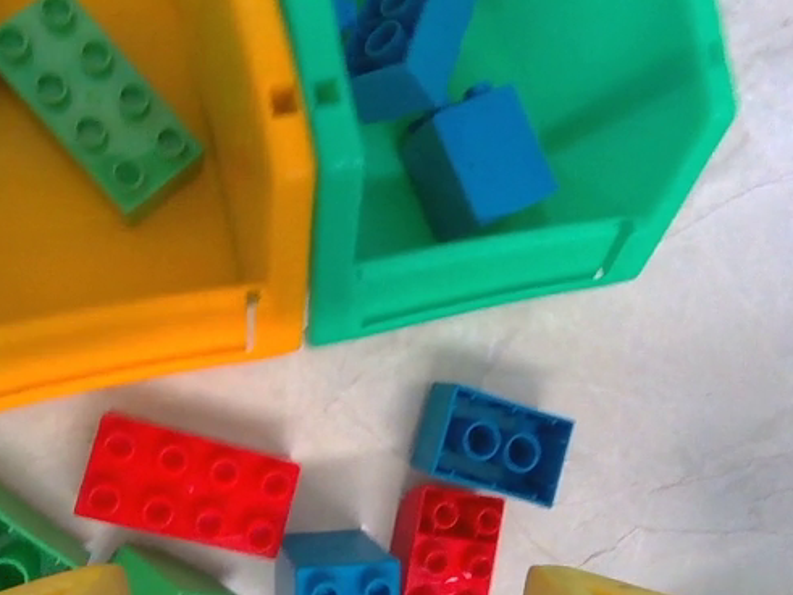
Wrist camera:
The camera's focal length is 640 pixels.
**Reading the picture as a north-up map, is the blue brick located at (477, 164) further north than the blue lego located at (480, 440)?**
yes

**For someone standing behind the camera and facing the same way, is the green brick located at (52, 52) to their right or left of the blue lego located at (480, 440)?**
left

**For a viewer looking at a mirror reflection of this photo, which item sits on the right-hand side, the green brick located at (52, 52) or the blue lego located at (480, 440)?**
the green brick

